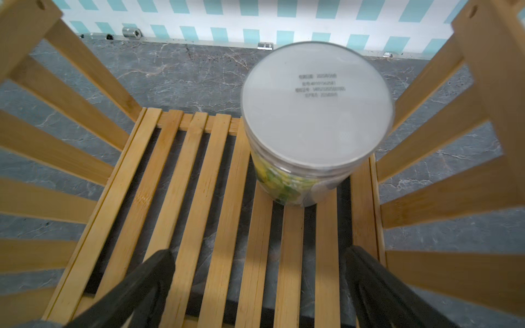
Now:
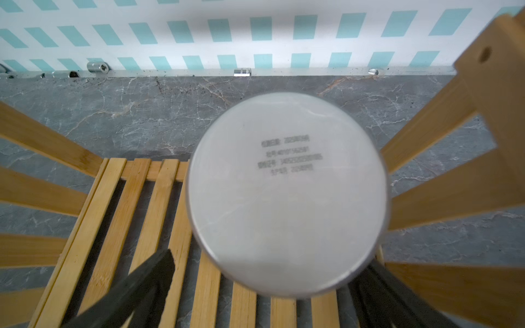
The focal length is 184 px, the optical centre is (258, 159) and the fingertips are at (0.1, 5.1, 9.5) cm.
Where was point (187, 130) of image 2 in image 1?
[214, 92]
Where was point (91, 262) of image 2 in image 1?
[131, 190]
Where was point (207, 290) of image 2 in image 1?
[230, 212]
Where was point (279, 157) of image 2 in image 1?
[312, 86]
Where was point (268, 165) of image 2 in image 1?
[303, 91]
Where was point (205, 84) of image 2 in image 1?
[231, 54]
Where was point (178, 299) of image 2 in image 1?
[205, 223]
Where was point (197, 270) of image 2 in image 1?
[220, 204]
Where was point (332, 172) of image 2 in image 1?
[352, 99]
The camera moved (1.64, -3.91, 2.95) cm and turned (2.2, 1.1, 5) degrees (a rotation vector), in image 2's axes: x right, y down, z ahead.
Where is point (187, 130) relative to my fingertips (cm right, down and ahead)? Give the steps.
Same point in image 1: (214, 92)
Lens distortion: small, but non-square pixels can throw off triangulation
Depth by eye: about 24.4 cm
Right of the camera: about -9.4 cm
Down from the camera: about -3.6 cm
Offset = (right, down, depth) - fingertips = (-9.4, -3.6, 24.4) - (0.1, 5.1, 9.5) = (-9.5, -8.7, 14.9) cm
Between the fingers? no
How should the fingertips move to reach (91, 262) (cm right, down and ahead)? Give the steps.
Same point in image 1: (131, 190)
Lens distortion: small, but non-square pixels can throw off triangulation
Depth by eye: about 17.6 cm
Right of the camera: about -16.1 cm
Down from the camera: about 9.3 cm
Offset = (right, down, depth) - fingertips = (-16.1, 9.3, 17.6) - (0.1, 5.1, 9.5) = (-16.2, 4.2, 8.1) cm
Between the fingers? no
